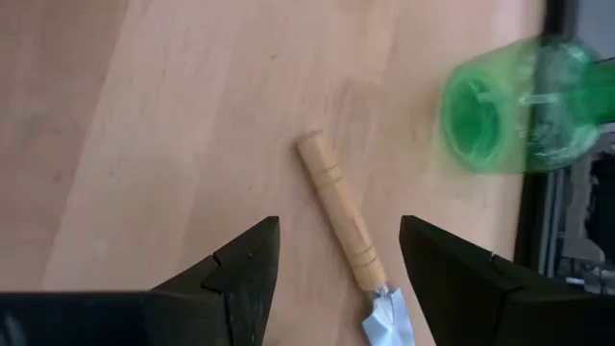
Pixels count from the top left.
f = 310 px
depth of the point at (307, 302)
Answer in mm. Around 165 mm.
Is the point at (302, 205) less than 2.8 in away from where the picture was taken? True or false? false
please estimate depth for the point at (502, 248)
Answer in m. I'd estimate 0.248 m.
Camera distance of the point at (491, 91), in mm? 189 mm from the camera.
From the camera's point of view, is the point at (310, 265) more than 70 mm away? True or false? true
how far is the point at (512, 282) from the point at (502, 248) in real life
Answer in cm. My estimate is 22.4 cm.
